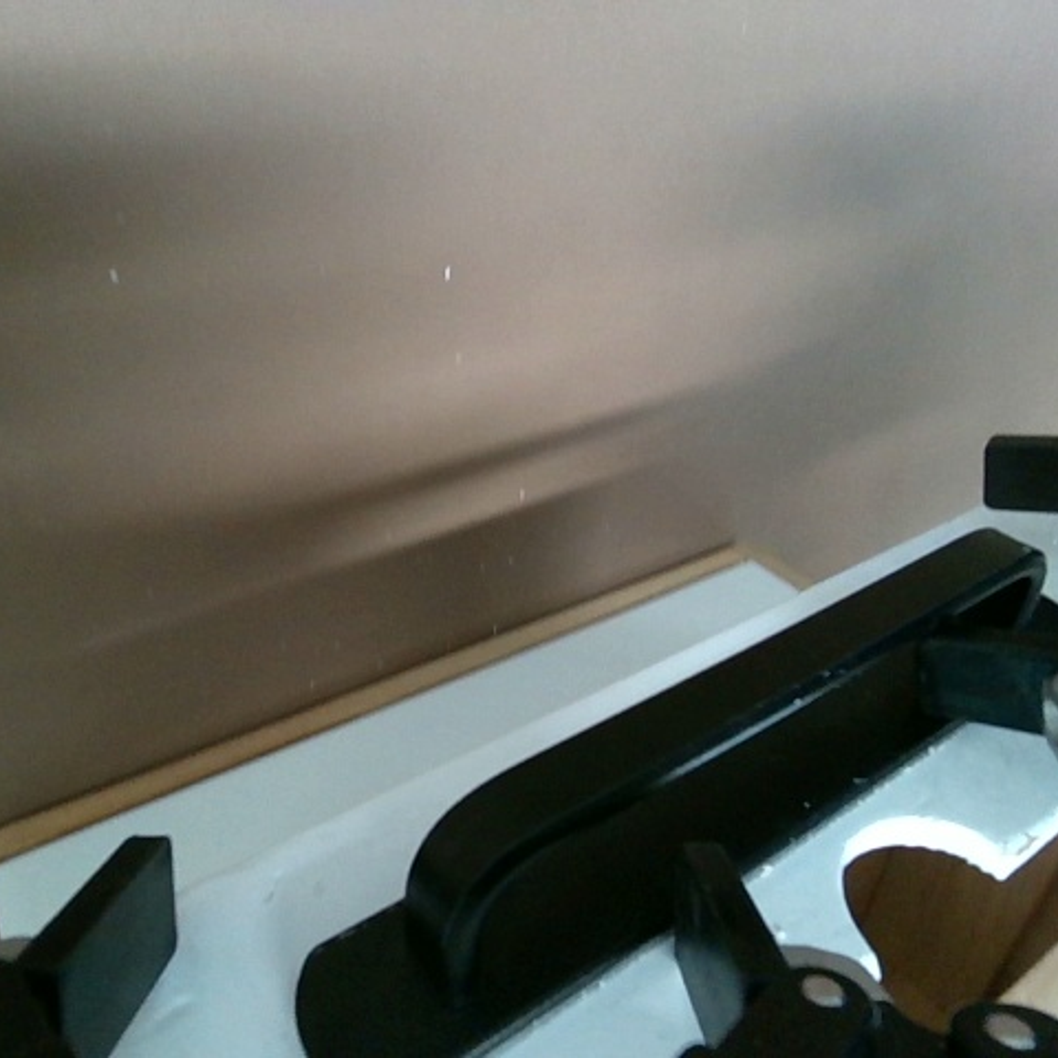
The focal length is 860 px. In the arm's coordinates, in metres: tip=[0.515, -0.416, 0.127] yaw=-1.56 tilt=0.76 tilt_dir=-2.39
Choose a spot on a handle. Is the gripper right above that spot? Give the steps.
Handle: pixel (739, 706)
Where the gripper would land: (424, 861)
Error right in the image ≈ 0.056 m
Error up in the image ≈ 0.028 m
Image right, in the arm's axes = (cos(yaw), sin(yaw)) = (cos(-1.56), sin(-1.56)) = (0.011, -1.000)
Image up, in the arm's axes = (-sin(yaw), cos(yaw)) = (1.000, 0.011)
Move = error right * image right + error up * image up = 0.056 * (0.011, -1.000) + 0.028 * (1.000, 0.011) = (0.029, -0.056) m
New position = tip + move = (0.515, -0.416) + (0.029, -0.056) = (0.544, -0.472) m
Distance to move = sqrt(0.029^2 + (-0.056)^2) = 0.063 m
Lined up (within 0.02 m)? 0.063 >= 0.02, so no
